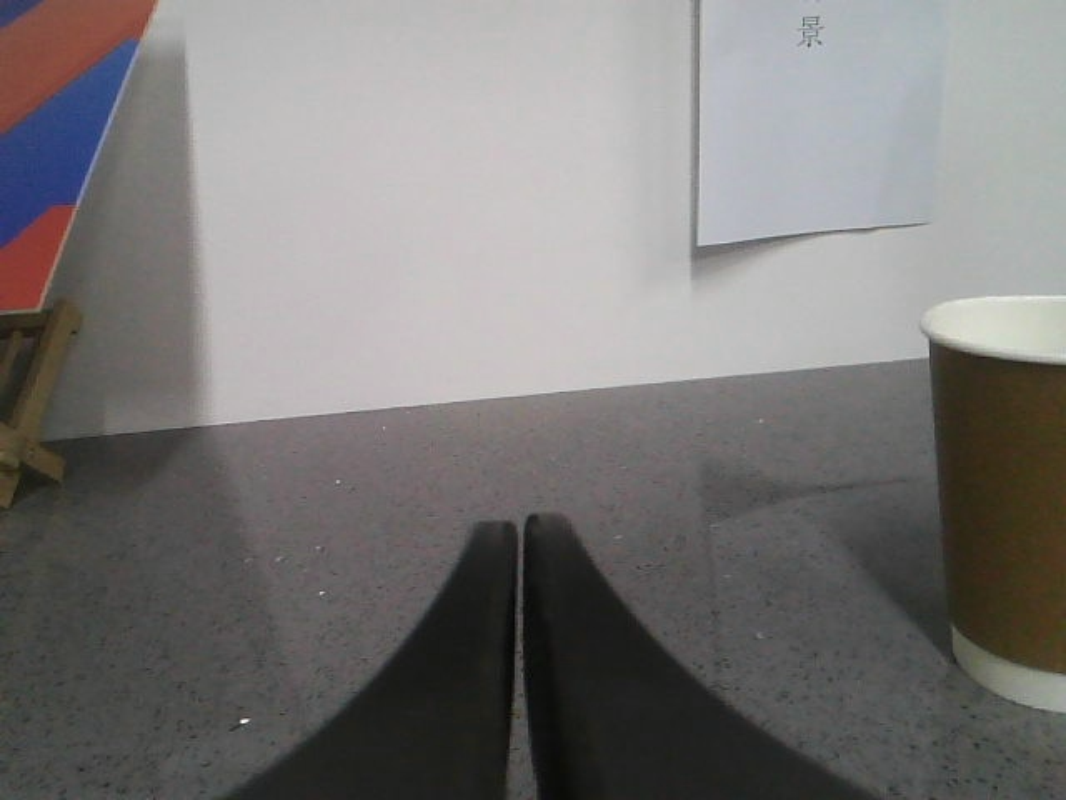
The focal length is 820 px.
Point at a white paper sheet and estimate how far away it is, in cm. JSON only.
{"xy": [820, 90], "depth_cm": 62.3}
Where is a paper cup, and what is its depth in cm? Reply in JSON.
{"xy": [978, 459], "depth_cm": 28.2}
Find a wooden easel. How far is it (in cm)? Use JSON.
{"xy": [54, 325], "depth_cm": 62.1}
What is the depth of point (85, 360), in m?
0.674
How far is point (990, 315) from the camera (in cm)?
31.9
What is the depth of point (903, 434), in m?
0.534
